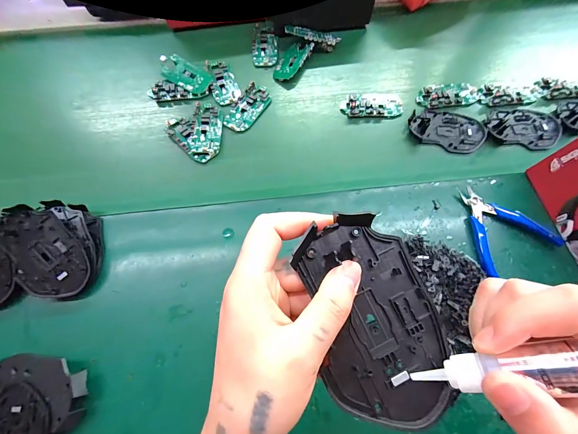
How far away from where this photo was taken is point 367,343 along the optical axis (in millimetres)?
151

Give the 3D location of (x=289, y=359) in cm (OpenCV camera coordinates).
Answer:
(0.0, 6.9, 12.9)

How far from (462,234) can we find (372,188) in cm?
13.2

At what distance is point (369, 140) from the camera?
1.379 ft

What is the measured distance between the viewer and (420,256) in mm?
333

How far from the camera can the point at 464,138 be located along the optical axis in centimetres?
41.3

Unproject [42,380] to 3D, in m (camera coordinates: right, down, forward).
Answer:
(-0.256, 0.169, 0.277)

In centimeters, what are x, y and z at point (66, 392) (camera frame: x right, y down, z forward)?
(-22.4, 17.6, 26.9)

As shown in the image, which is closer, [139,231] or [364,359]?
[364,359]

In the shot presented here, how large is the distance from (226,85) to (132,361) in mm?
419

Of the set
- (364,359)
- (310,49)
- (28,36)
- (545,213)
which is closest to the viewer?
(364,359)

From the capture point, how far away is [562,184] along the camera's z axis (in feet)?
1.11

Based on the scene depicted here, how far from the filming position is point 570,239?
13.45 inches

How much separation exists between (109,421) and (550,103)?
760mm

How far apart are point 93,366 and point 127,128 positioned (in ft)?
1.11

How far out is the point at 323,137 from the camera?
0.43 metres

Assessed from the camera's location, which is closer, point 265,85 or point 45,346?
point 45,346

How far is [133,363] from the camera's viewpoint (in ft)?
0.99

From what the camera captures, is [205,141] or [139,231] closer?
[139,231]

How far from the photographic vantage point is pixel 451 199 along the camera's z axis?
370 mm

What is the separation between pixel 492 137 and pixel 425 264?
0.25 m

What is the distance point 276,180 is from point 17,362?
14.72 inches

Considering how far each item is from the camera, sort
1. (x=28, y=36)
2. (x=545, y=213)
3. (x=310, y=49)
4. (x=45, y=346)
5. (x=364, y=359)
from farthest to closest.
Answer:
(x=28, y=36) > (x=310, y=49) > (x=545, y=213) > (x=45, y=346) > (x=364, y=359)
